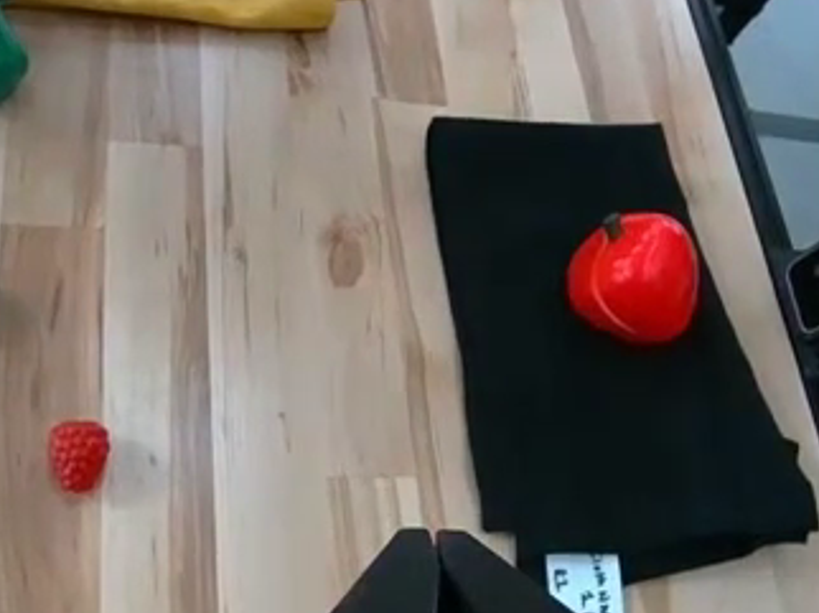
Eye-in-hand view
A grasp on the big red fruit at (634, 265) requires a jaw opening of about 2 in.
